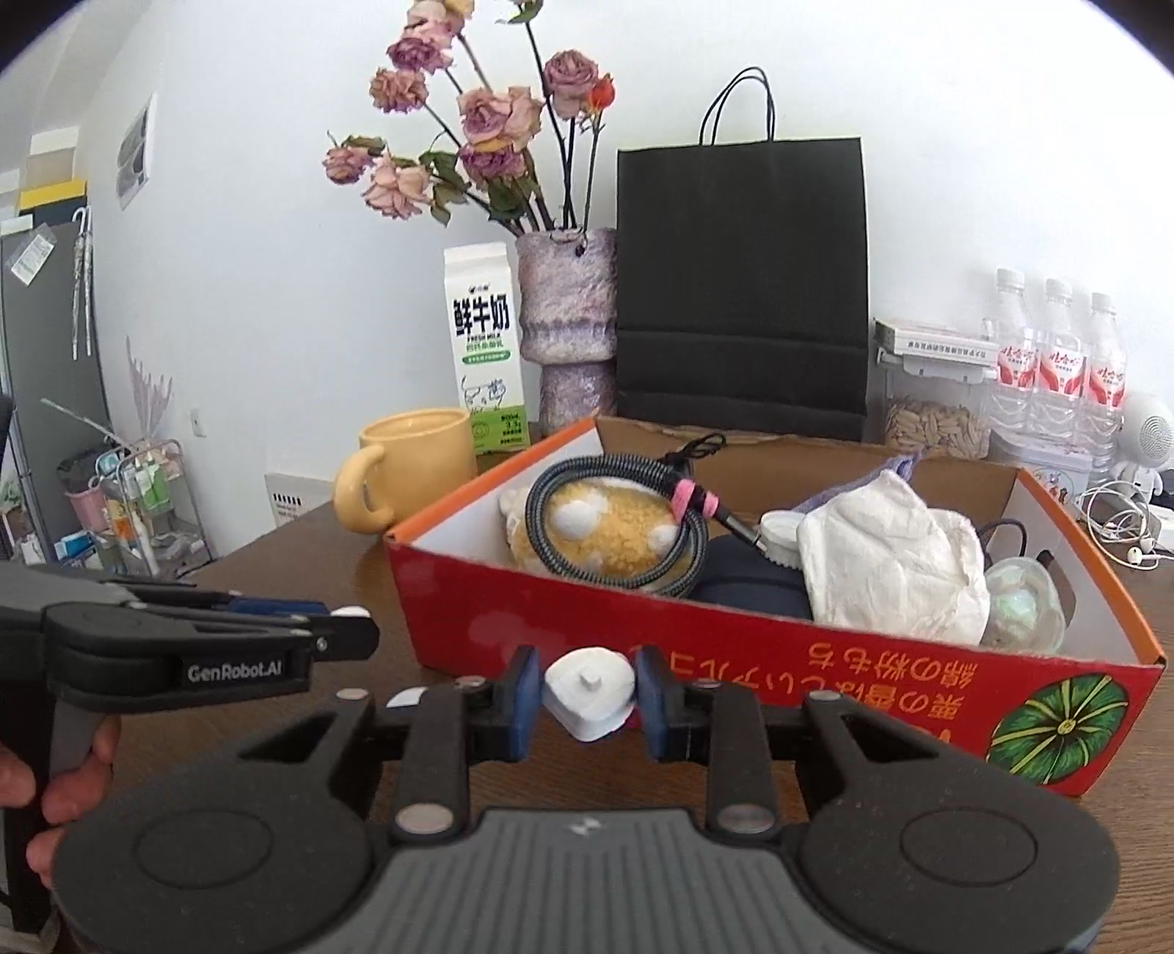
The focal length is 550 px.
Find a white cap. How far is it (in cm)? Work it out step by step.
Position in the image: (588, 690)
Opposite edges: (562, 656), (622, 724)
Apparent span = sqrt((622 - 562)**2 + (724 - 656)**2) = 91 px
True span ~ 2.2 cm
Depth = focal length * true span / apparent span = 550 * 2.2 / 91 = 13.3 cm
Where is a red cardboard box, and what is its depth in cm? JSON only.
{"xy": [899, 677], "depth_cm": 15.1}
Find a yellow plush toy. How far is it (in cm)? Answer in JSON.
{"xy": [613, 528], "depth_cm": 27.1}
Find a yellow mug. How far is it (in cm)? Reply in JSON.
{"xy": [413, 459], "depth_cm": 39.4}
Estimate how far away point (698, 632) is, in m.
0.176
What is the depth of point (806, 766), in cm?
8.2
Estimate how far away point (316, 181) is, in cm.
76.1
